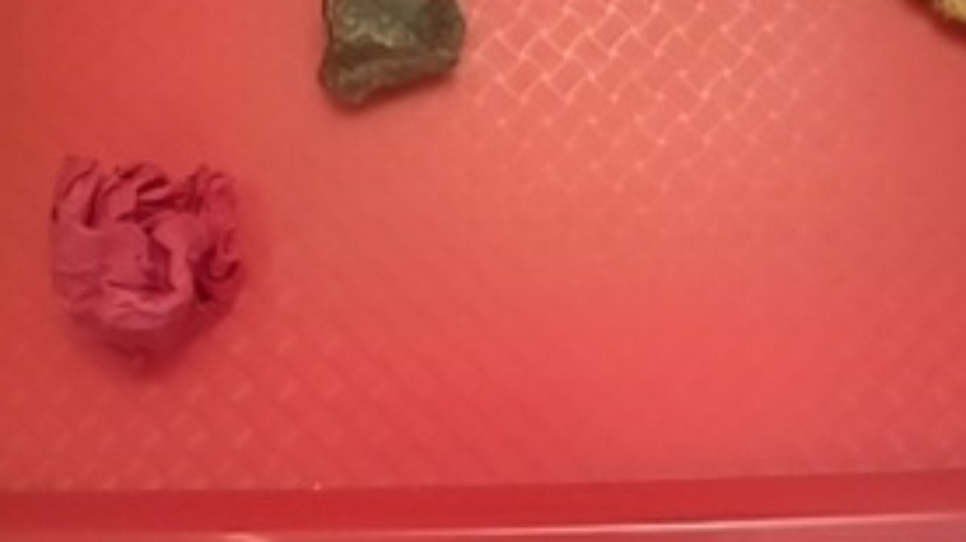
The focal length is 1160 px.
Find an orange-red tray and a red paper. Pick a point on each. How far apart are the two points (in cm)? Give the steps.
Orange-red tray: pixel (887, 281), depth ≈ 29.5 cm
Red paper: pixel (145, 250), depth ≈ 26.0 cm
Difference across the image ≈ 17.8 cm
Depth difference = 29.5 - 26.0 = 3.5 cm
Total distance = √(difference across the image² + depth difference²) = √(17.8² + 3.5²) = 18.1 cm
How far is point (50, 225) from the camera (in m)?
0.292
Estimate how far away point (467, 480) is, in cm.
28.8
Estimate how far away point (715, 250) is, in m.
0.294
